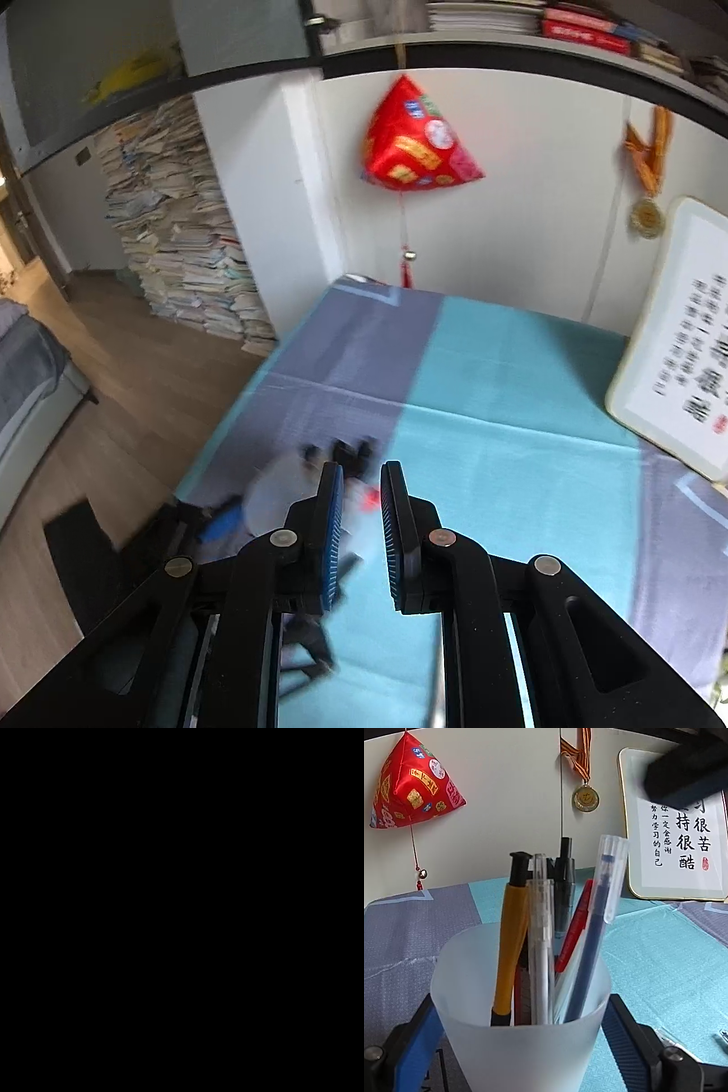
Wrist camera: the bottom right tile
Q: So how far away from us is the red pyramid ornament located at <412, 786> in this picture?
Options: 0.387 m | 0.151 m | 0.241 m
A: 0.387 m
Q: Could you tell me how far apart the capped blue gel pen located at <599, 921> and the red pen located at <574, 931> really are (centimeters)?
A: 1.7 cm.
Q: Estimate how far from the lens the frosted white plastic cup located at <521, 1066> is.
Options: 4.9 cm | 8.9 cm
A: 8.9 cm
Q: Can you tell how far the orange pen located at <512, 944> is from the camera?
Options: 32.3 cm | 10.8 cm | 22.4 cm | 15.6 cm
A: 10.8 cm
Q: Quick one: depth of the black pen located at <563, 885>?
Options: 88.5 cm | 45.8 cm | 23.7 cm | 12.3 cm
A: 12.3 cm
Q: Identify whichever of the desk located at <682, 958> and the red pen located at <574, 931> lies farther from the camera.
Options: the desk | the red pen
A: the desk
